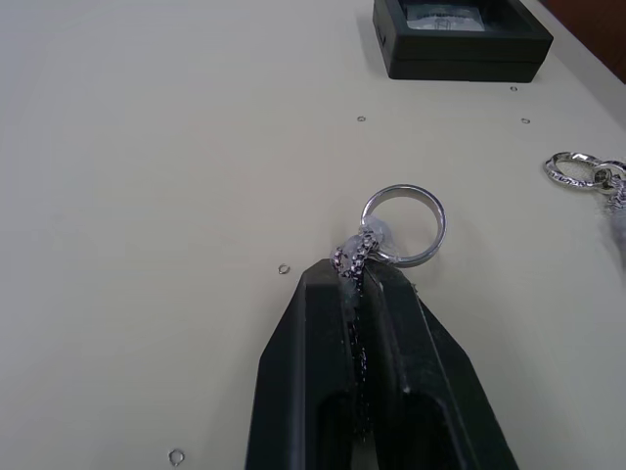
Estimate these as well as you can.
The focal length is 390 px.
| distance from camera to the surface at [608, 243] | 4.5 inches |
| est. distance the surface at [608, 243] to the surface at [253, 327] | 4.2 inches |
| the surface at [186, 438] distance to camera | 3.0 inches |
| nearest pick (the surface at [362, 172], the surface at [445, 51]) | The surface at [362, 172] |
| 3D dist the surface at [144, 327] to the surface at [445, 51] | 6.3 inches |
